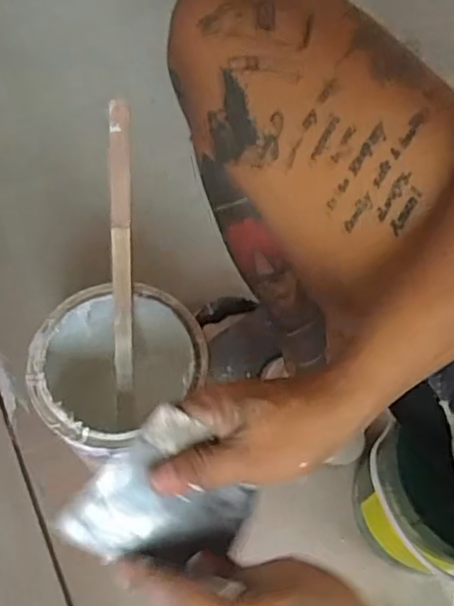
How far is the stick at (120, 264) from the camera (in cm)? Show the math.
Opposite edges: (118, 99), (124, 428)
True size ≈ 29.8 cm
Apparent size = sqrt((124 - 118)^2 + (428 - 99)^2) = 329 px
Focal length ≈ 620 px
Depth = focal length * true size / apparent size = 620 * 29.8 / 329 = 56.2 cm
